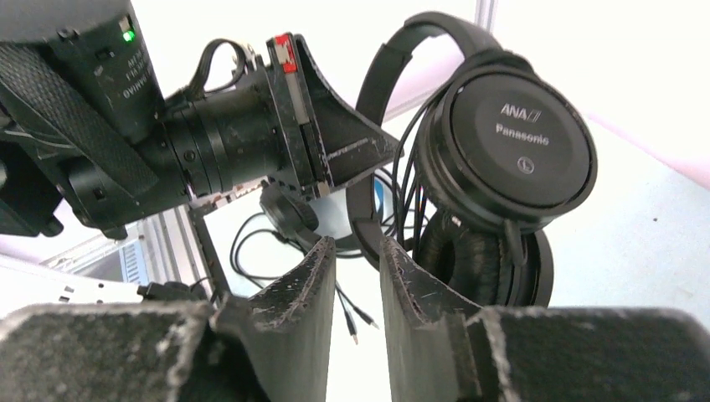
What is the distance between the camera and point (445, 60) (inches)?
31.9 in
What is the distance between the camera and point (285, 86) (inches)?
7.8 in
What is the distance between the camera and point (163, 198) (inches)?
7.5 in
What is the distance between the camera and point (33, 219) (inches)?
7.1 in
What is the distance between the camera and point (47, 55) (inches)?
4.6 in
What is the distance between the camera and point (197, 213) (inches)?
26.4 in
